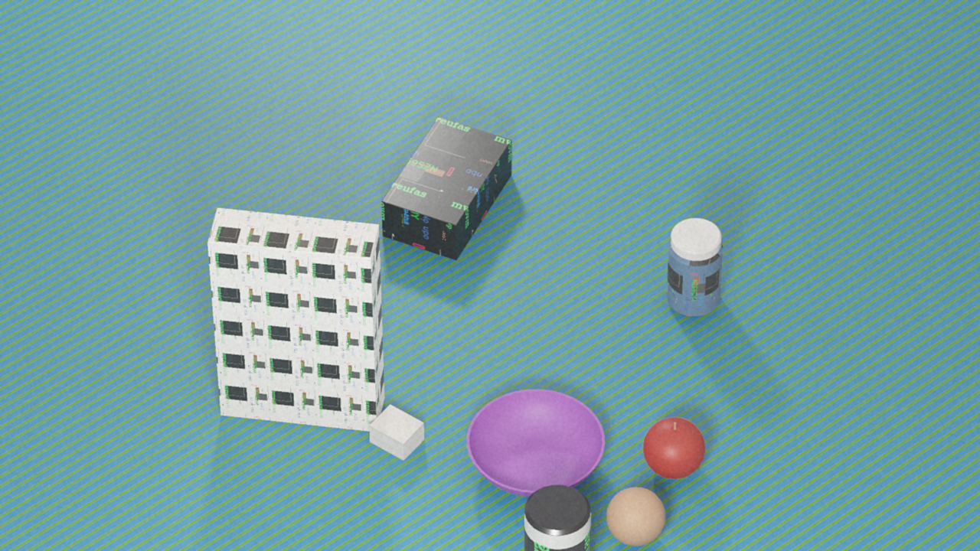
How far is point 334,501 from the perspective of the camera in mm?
4677

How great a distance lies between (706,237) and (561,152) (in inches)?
12.86

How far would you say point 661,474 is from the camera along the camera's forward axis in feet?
15.344

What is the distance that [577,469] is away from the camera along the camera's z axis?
4698mm

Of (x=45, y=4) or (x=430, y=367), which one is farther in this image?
(x=45, y=4)

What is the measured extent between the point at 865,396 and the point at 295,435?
0.671 m

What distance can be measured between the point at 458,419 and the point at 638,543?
0.961 feet

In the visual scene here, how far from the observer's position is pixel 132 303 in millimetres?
4895

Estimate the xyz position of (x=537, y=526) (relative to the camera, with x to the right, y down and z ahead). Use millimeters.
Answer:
(53, 278, 4508)

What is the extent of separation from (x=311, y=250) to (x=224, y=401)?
28.8 cm

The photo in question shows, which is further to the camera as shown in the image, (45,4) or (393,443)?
(45,4)

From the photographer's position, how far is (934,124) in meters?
5.104

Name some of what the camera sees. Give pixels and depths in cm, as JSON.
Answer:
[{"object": "bowl", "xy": [535, 441], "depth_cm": 473.5}, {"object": "box", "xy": [446, 188], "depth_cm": 494.1}]

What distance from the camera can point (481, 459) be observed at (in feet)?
15.412

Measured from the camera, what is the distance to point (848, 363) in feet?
15.827

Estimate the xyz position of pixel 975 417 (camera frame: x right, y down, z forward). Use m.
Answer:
(0.567, 0.166, 4.764)

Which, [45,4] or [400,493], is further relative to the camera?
[45,4]

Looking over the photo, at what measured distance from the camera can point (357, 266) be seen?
4.552 metres
